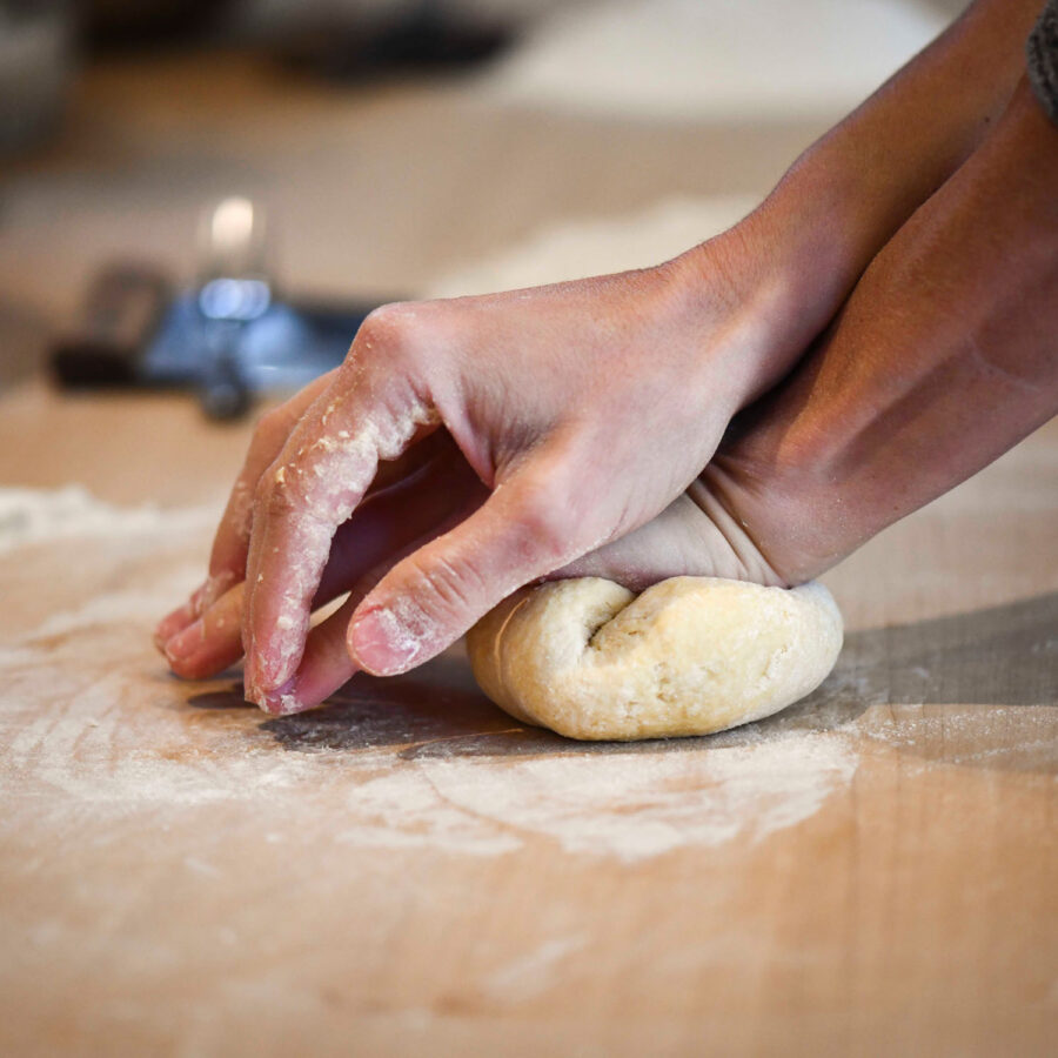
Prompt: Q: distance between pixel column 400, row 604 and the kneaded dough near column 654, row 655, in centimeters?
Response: 7.1 centimeters

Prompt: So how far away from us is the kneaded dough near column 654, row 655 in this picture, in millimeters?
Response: 515 millimeters

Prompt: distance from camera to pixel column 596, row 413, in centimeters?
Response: 50.0 centimeters

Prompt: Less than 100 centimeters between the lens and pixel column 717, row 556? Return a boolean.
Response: true

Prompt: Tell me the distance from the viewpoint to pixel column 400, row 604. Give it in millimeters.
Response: 495 millimeters

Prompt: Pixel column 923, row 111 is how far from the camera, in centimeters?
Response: 54.4 centimeters

